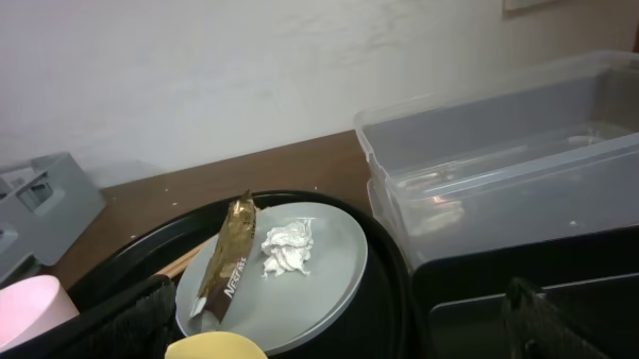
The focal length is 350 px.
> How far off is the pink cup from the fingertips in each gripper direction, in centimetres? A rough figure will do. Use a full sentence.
The move that takes the tool tip to the pink cup, in its own frame, is 23 cm left, 14 cm down and 12 cm forward.
